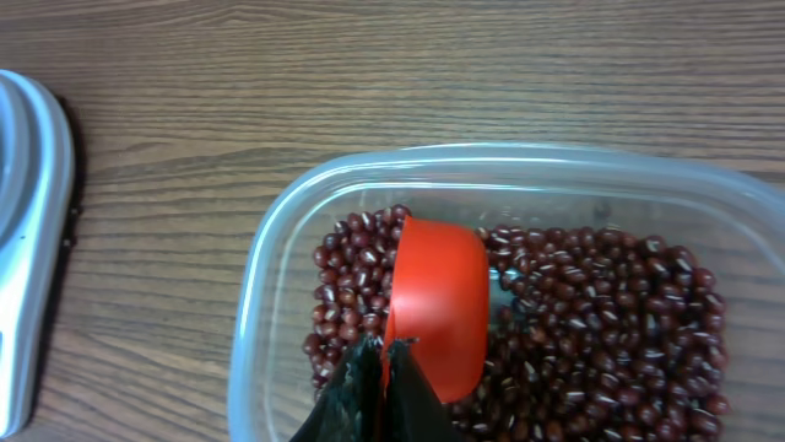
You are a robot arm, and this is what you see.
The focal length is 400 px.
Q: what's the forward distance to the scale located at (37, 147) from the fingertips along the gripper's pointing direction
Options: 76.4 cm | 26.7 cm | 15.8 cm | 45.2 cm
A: 15.8 cm
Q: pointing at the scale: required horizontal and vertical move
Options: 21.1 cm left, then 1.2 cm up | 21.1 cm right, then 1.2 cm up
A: 21.1 cm left, then 1.2 cm up
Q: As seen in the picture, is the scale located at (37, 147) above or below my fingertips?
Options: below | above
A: above
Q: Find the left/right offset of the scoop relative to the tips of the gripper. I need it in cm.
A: 1.4 cm right
